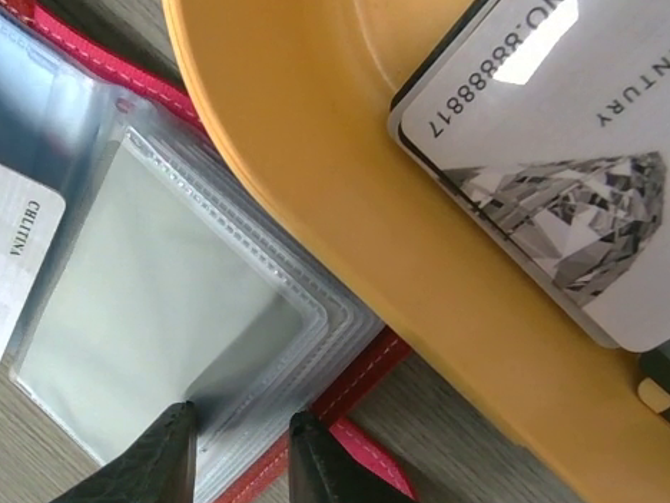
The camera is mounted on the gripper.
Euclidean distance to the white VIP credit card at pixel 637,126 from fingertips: 4 in.
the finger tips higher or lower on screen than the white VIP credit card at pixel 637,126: Lower.
